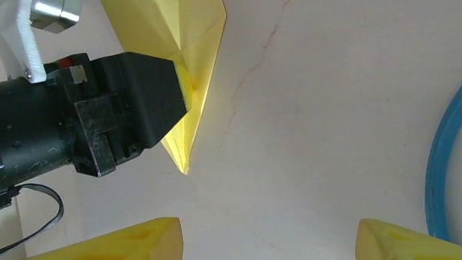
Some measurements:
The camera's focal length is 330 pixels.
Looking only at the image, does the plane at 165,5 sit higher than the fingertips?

Yes.

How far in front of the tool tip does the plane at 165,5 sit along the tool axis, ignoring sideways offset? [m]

Something like 0.199 m.

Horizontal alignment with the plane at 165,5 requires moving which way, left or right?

Hmm, left.

